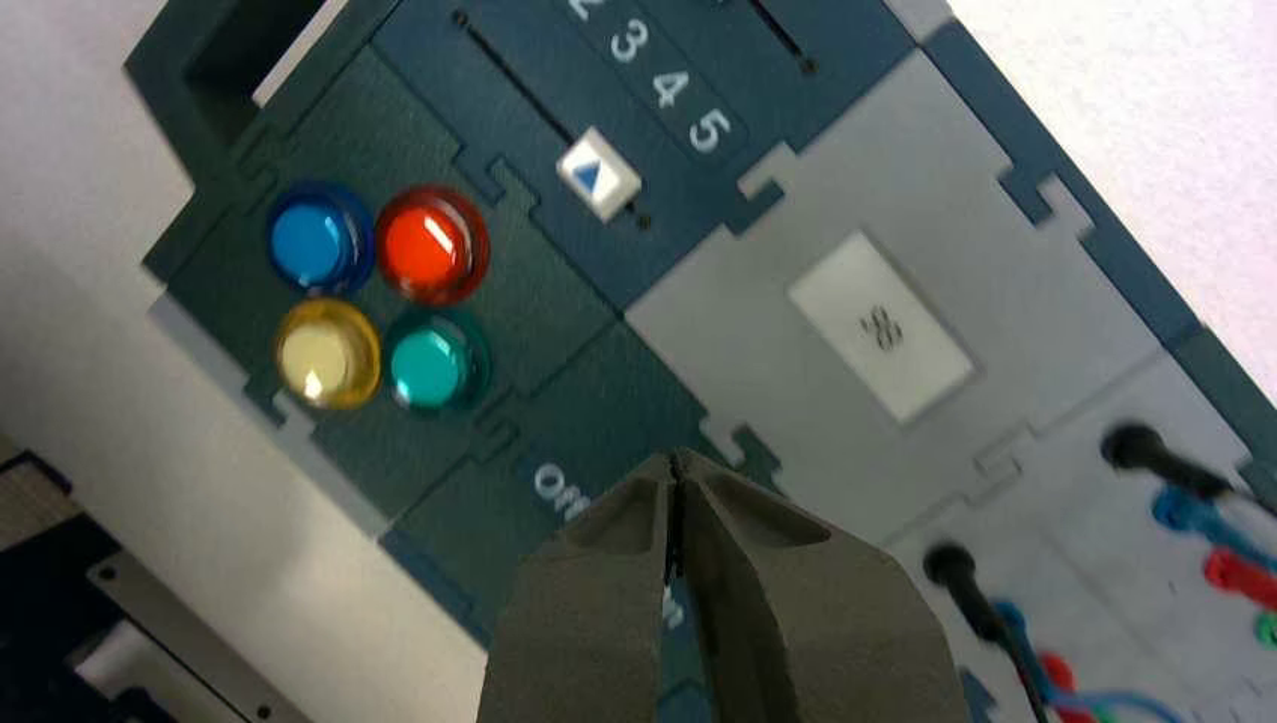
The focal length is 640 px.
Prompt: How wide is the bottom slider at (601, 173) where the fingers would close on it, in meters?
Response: Somewhere near 0.019 meters.

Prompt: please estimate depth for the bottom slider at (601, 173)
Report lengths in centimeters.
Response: Depth: 15.6 centimeters.

